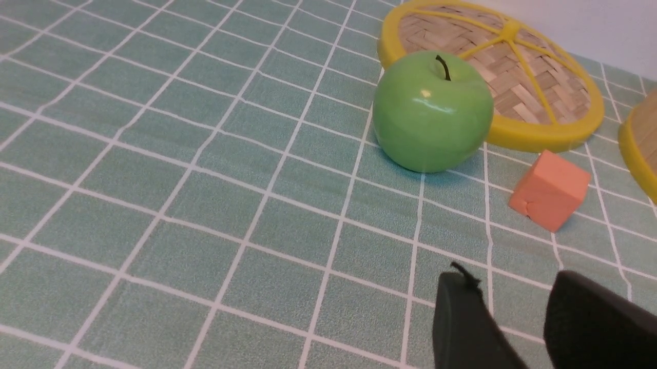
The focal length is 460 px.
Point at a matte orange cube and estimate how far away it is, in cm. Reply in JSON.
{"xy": [548, 195], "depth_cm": 30.9}
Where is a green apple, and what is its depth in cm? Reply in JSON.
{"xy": [432, 114], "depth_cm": 28.5}
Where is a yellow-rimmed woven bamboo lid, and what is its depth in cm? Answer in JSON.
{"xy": [544, 88], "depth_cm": 40.6}
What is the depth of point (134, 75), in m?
0.324
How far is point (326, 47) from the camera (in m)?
0.413
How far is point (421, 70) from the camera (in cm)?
29.3
